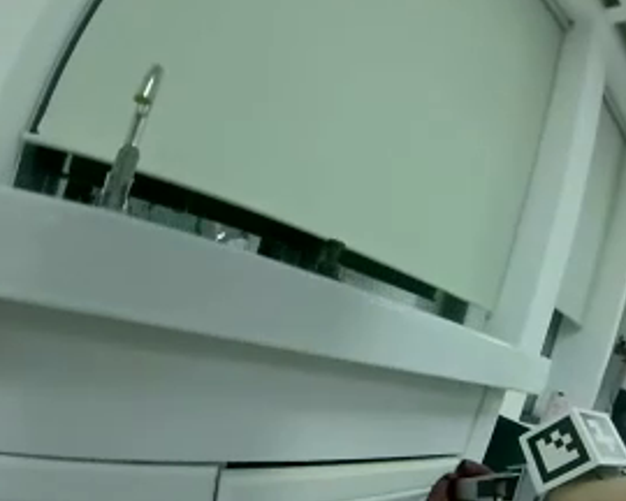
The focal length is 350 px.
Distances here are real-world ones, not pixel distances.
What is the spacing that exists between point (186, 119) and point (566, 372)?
7.237 feet

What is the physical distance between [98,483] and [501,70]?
160.8cm

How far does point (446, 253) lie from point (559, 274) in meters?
0.582

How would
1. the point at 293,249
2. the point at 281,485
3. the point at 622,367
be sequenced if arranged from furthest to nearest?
the point at 622,367, the point at 293,249, the point at 281,485

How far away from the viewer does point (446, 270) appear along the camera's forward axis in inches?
45.12

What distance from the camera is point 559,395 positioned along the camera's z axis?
149.8 centimetres

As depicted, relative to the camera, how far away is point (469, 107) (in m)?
1.177

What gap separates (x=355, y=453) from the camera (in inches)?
10.49

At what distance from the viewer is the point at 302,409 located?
0.245 metres

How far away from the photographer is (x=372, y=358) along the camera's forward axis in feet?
0.751

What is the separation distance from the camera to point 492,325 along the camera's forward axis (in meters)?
1.264

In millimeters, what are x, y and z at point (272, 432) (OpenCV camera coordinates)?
(-34, 129, 234)

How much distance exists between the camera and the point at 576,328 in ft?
5.675

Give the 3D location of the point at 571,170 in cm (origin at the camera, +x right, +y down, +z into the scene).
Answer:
(102.6, -40.5, 126.4)

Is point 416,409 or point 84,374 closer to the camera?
point 84,374

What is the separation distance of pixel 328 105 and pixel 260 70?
18.7cm

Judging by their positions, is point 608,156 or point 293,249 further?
point 608,156

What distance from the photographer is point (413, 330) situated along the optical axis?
0.245 metres

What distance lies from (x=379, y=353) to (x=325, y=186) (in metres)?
0.760

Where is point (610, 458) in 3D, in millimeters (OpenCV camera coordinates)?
(260, 166, 198)

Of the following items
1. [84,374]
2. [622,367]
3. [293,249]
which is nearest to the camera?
[84,374]

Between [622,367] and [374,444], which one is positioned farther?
[622,367]

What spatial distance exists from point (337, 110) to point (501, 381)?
33.22 inches
